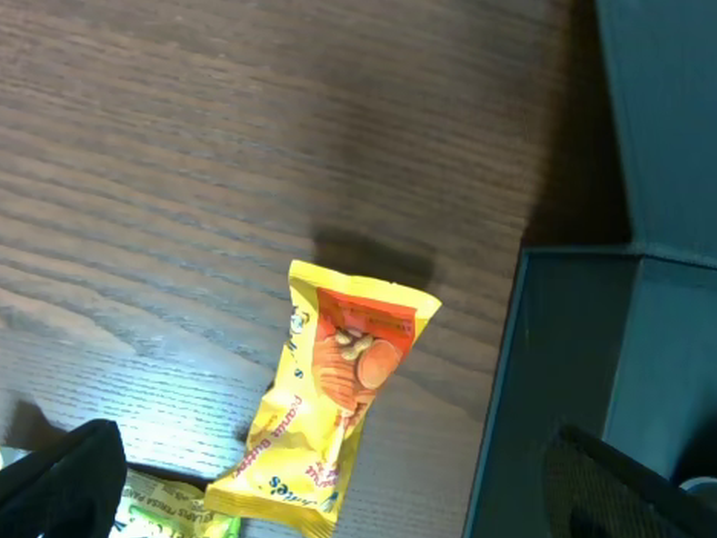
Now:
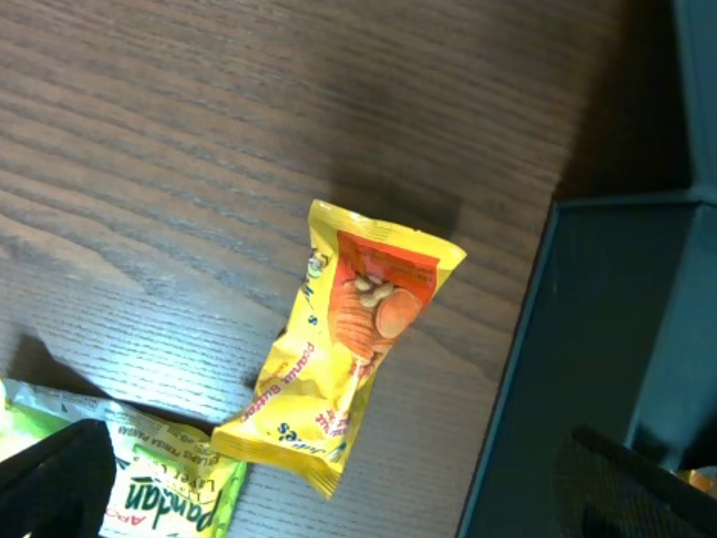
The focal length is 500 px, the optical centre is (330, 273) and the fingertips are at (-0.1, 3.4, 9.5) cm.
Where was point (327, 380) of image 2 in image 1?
[315, 432]
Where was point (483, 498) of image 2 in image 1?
out of view
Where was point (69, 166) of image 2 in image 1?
[61, 237]
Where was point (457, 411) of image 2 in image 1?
[445, 453]
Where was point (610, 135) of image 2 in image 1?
[571, 181]
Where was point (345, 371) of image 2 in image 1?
[331, 423]
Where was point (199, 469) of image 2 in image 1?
[195, 527]
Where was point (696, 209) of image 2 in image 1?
[639, 260]
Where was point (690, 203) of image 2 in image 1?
[633, 255]
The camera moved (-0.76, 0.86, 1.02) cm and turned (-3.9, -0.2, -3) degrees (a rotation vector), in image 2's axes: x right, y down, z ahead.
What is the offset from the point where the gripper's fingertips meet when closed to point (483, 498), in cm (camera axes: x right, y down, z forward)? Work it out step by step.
Same point in image 1: out of view, so can't triangulate
Estimated depth ≈ 23.1 cm
Right of the camera = (x - centre x) * depth / focal length = (483 - 330) * 23.1 / 500 = 7.1 cm
Down from the camera = (y - centre y) * depth / focal length = (498 - 273) * 23.1 / 500 = 10.4 cm
From the fingertips = (right, down, depth) - fingertips = (7.1, 10.4, 23.1) - (-0.1, 3.4, 9.5) = (7.2, 7.0, 13.6) cm
Would the fingertips close on that exact spot? no
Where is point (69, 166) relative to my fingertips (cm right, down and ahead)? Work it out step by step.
Same point in image 1: (61, 237)
Lens distortion: small
Corrected for the turn = (61, 237) rotated by (3.9, 0.2, 3) degrees = (64, 189)
Disparity in y = 189 - 166 = 23 px
Pixels from centre = 189 - 273 = -84 px
Depth = (focal length * move down - pixels from centre * move ahead) / disparity = (500 * 0.86 - (-84) * 1.02) / 23 = (430 - (-85.68)) / 23 = 515.68 / 23 = 22.4 cm
Right of the camera = (x - centre x) * depth / focal length = (69 - 330) * 22.4 / 500 = -11.7 cm
Down from the camera = (y - centre y) * depth / focal length = (166 - 273) * 22.4 / 500 = -4.8 cm
From the fingertips = (right, down, depth) - fingertips = (-11.7, -4.8, 22.4) - (-0.1, 3.4, 9.5) = (-11.6, -8.2, 12.9) cm
Would the fingertips close on that exact spot? no
